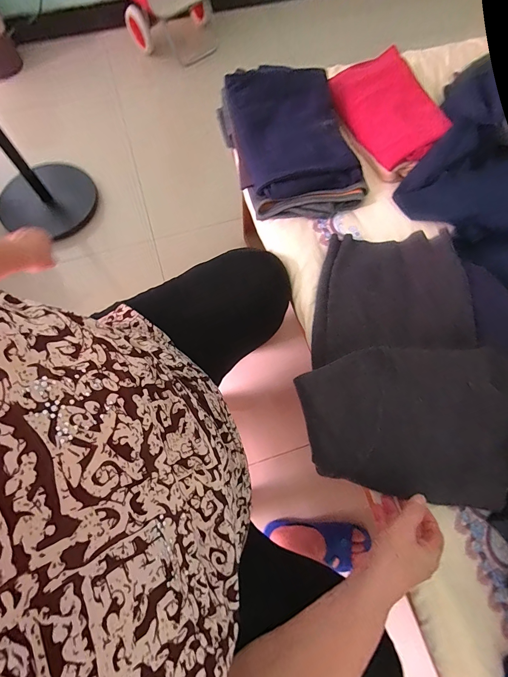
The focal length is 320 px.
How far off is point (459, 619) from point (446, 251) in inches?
21.05

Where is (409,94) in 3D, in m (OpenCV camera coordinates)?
(0.309, -0.486, 0.643)

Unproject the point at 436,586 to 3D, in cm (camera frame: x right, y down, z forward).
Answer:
(24.9, 33.9, 44.1)

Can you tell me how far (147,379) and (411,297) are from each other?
0.45 metres

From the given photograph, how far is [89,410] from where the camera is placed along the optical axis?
21.5 cm

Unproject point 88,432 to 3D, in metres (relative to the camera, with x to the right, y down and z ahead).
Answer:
(-0.107, 0.061, 0.209)

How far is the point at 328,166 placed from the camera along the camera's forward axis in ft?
1.97

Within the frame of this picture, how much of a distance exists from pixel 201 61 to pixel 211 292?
1.53 meters

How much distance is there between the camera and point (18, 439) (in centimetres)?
18.5

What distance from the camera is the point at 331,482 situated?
0.85 metres

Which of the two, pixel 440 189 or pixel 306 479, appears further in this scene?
pixel 306 479

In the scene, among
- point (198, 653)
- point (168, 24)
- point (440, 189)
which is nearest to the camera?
point (198, 653)

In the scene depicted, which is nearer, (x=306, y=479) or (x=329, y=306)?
(x=329, y=306)

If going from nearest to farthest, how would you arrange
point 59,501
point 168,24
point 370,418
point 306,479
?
point 59,501
point 370,418
point 306,479
point 168,24

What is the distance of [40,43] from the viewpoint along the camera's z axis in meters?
1.44

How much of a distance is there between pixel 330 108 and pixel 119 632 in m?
0.81

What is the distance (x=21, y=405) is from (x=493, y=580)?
2.014 feet

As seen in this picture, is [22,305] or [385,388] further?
[385,388]

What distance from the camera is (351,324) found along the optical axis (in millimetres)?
534

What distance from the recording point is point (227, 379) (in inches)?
37.02

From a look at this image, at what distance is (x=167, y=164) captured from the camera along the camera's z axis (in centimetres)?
199.1

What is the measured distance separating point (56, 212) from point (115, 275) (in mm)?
306

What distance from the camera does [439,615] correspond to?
0.43 meters
